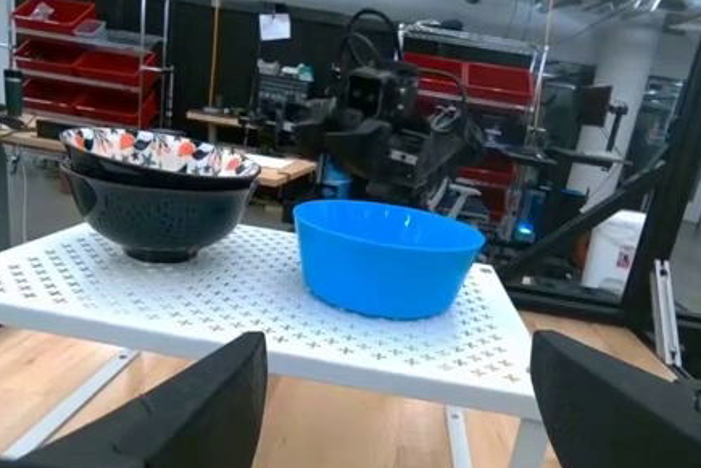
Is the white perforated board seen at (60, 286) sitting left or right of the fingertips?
left
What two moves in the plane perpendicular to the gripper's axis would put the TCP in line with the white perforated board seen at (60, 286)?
166 mm left; 46 mm down
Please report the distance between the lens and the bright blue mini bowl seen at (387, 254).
273 mm
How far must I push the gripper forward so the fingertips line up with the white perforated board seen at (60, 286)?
154 mm
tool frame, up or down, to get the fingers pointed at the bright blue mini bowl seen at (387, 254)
down
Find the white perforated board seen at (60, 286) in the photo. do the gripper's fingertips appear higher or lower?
lower
